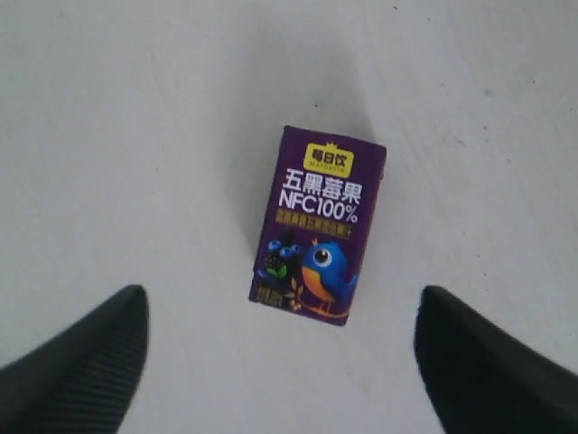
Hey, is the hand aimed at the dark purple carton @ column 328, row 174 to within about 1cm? No
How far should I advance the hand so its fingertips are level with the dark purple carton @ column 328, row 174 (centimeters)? 10.2
